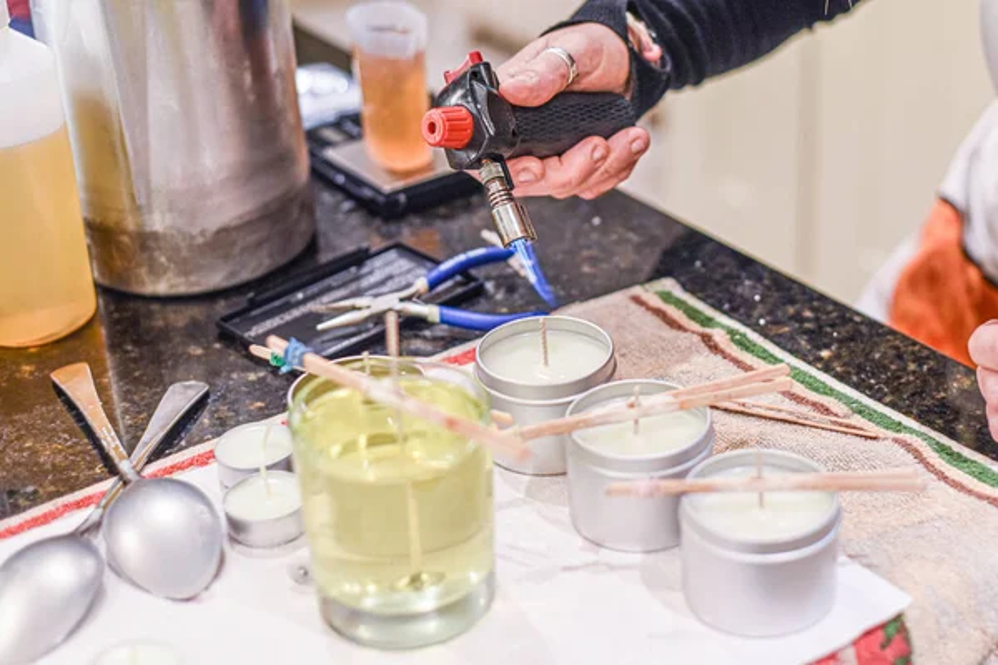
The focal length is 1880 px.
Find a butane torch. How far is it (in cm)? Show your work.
Pixel: (509, 138)
Edge pixels: (456, 72), (553, 305)
Apparent size = √((553 − 456)² + (305 − 72)²) = 252 px
Physical size ≈ 12.2 cm
Distance = focal length × physical size ÷ apparent size = 1880 × 12.2 ÷ 252 = 91.0 cm
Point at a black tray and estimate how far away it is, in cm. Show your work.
Pixel: (340, 286)
Edge pixels: (223, 330), (473, 276)
Apparent size = √((473 − 223)² + (330 − 276)²) = 256 px
Physical size ≈ 13.6 cm
Distance = focal length × physical size ÷ apparent size = 1880 × 13.6 ÷ 256 = 99.9 cm
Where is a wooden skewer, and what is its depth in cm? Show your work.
Pixel: (772, 482)
Edge pixels: (606, 489), (922, 479)
Apparent size = √((922 − 606)² + (489 − 479)²) = 316 px
Physical size ≈ 12.0 cm
Distance = focal length × physical size ÷ apparent size = 1880 × 12.0 ÷ 316 = 71.4 cm
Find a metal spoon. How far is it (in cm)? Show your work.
Pixel: (150, 512)
Edge pixels: (65, 368), (197, 594)
Apparent size = √((197 − 65)² + (594 − 368)²) = 262 px
Physical size ≈ 10.6 cm
Distance = focal length × physical size ÷ apparent size = 1880 × 10.6 ÷ 262 = 76.1 cm
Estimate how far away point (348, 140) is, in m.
1.21
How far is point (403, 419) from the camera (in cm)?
71.6
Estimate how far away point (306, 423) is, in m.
0.72
